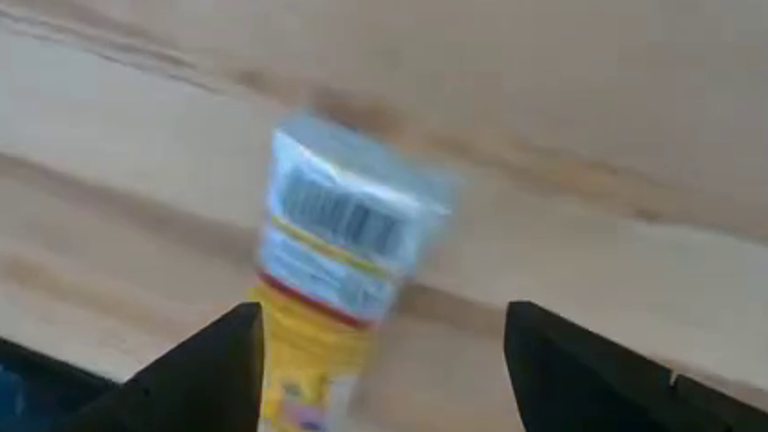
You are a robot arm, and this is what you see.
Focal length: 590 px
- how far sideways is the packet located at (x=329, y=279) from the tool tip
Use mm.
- Around 13 millimetres to the left.
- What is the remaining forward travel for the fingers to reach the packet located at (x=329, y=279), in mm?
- About 13 millimetres along the axis.
